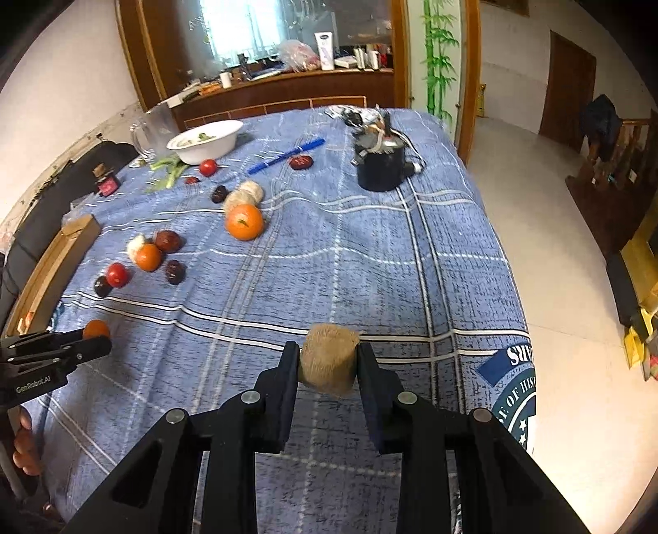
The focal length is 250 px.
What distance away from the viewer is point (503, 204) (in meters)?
1.41

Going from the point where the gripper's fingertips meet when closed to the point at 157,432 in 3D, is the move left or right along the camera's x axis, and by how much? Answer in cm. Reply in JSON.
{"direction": "left", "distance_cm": 5.1}

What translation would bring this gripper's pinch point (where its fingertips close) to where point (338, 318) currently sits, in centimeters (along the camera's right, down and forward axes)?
(0.9, -1.1, 5.0)

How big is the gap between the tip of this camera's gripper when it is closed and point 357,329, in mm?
47

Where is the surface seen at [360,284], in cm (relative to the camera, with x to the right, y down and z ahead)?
(2.7, 0.1, 18.9)

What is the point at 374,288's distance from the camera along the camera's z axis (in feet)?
0.61

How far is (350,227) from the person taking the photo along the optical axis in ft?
0.77

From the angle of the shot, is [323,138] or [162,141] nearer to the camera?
[323,138]

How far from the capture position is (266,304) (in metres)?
0.20

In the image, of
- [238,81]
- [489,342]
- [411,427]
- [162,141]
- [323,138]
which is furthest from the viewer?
[238,81]

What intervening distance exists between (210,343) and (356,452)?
0.13 meters

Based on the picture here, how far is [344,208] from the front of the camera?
0.830ft

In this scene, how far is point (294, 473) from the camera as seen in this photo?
116 millimetres

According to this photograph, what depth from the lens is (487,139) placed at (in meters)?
2.11

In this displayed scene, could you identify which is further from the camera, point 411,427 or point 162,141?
point 162,141

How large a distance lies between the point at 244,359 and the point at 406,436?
0.13 m

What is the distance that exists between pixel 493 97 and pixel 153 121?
426.2cm

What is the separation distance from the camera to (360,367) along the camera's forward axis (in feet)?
0.33

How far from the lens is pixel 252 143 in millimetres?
418

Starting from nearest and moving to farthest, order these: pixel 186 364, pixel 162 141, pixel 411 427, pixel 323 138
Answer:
pixel 411 427 < pixel 186 364 < pixel 323 138 < pixel 162 141

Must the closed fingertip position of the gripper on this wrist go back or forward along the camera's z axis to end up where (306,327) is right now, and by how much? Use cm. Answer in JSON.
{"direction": "forward", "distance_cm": 5.0}

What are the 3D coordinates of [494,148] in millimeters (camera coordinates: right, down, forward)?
(1813, -1447, 1970)

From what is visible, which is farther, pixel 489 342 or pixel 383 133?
pixel 383 133

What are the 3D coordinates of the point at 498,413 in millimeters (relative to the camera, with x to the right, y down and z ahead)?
(100, 75, 106)

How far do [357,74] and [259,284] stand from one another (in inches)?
33.81

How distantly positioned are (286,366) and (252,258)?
15.6 centimetres

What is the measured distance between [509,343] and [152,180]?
0.62 meters
